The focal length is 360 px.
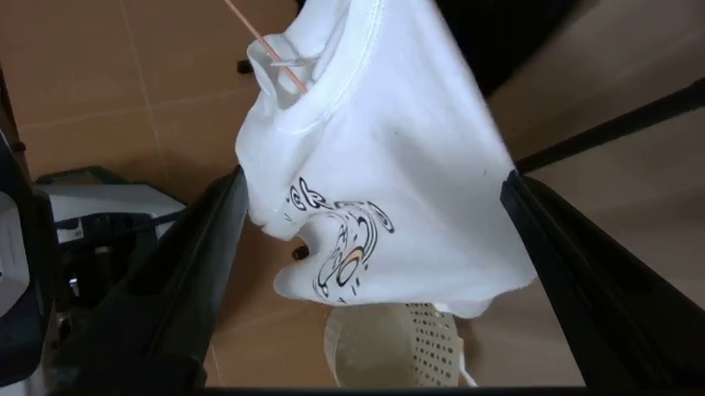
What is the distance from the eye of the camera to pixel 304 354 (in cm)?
126.9

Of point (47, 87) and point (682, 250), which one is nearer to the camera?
point (682, 250)

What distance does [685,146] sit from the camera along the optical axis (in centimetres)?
56.6

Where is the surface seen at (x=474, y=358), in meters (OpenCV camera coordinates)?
(0.484, 0.606, 1.377)

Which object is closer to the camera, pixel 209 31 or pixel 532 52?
pixel 532 52

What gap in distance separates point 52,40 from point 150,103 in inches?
14.18

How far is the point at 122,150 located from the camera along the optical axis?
1.227 metres

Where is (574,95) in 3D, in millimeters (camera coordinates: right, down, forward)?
(466, -219, 732)

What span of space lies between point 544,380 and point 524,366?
8.8cm

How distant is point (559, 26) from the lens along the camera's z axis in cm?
63.1

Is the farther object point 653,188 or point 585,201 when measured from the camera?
point 585,201

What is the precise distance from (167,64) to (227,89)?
0.225 metres

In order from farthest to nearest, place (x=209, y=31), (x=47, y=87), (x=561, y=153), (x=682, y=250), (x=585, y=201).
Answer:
(x=209, y=31)
(x=47, y=87)
(x=585, y=201)
(x=682, y=250)
(x=561, y=153)

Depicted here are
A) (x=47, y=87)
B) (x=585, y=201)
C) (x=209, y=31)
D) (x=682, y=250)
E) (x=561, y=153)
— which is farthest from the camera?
(x=209, y=31)

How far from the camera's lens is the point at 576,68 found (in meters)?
0.681

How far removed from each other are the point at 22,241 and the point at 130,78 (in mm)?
1127

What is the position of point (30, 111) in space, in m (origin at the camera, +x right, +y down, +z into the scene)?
(-1.022, -0.289, 1.143)

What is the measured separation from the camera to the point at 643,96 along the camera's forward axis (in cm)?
58.6

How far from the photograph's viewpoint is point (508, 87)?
31.96 inches

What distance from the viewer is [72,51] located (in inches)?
48.01

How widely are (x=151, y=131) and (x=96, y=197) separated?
18.65 inches

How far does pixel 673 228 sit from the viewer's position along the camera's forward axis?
600 millimetres

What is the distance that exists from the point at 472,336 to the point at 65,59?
175.1cm
